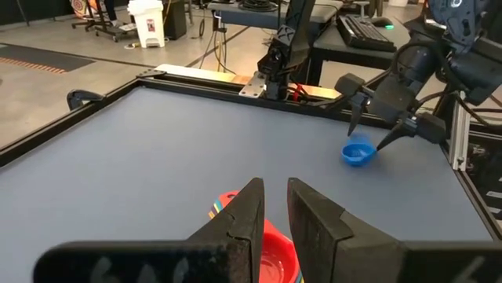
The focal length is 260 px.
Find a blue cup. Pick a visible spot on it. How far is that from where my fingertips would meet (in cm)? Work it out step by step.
Where the fingertips would meet: at (276, 188), depth ≈ 11.0 cm
Blue cup: at (358, 150), depth ≈ 46.4 cm
Forward = object depth - fingertip depth = 46.4 - 11.0 = 35.4 cm
Right of the fingertips ≈ 18.2 cm
Down from the fingertips ≈ -0.7 cm
Straight-line distance = sqrt(forward^2 + right^2 + down^2) = sqrt(35.4^2 + 18.2^2 + (-0.7)^2) = 39.8 cm
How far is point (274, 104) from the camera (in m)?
0.60
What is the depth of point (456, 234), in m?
0.34
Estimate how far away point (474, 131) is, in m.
0.53
